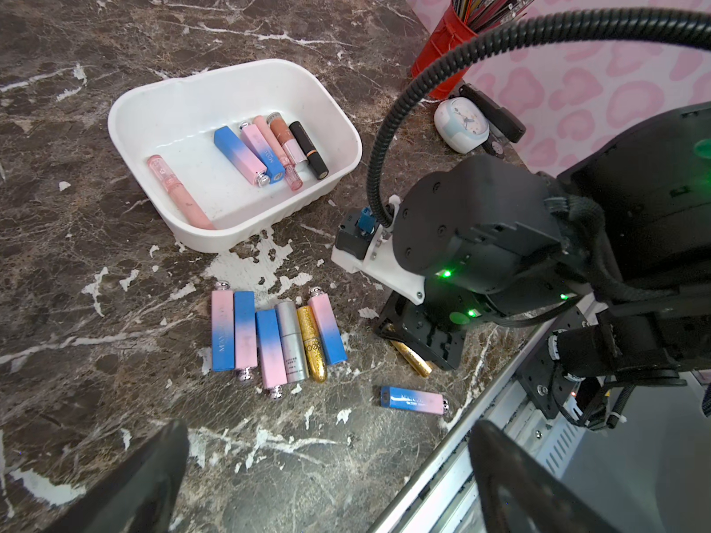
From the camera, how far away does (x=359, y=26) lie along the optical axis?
58.2 centimetres

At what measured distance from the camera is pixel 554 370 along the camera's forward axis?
45.5 cm

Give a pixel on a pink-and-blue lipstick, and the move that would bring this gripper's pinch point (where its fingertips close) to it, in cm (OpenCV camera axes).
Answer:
[413,400], offset (7.0, 8.6, 23.6)

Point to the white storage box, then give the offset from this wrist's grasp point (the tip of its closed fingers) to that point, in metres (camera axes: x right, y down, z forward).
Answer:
(170,92), offset (-0.179, -0.216, 0.191)

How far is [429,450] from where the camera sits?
34.0cm

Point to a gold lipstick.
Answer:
[413,362]

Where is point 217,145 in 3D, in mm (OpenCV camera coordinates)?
(-166, -136, 343)

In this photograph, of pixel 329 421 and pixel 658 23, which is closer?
pixel 658 23

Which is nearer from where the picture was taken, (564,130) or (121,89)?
(121,89)

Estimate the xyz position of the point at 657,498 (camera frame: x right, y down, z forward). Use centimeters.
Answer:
(42.1, 30.4, 46.1)

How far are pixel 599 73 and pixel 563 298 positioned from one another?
0.606m

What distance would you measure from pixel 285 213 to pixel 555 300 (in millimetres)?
257

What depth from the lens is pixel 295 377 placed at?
0.282 m

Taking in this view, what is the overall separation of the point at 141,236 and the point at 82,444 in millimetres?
172

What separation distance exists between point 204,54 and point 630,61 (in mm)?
695

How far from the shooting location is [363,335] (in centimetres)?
35.3

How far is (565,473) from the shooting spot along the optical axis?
405mm

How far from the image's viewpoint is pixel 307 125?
41.2 cm

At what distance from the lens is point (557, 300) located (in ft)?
0.650

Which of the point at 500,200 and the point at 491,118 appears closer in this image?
the point at 500,200
